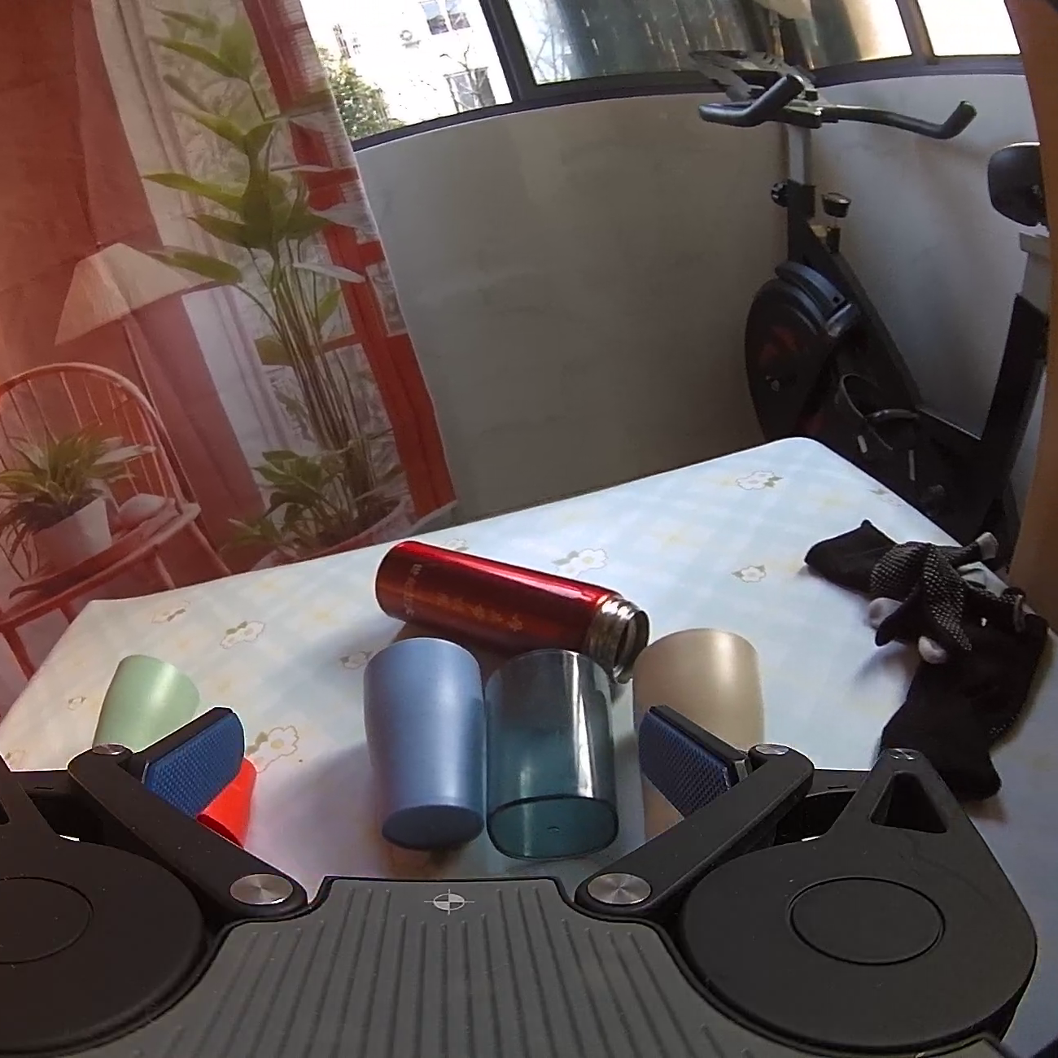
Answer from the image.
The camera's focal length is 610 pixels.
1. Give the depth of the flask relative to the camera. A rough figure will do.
Around 369 millimetres
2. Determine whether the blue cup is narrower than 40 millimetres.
No
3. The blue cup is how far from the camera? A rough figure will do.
Around 289 millimetres
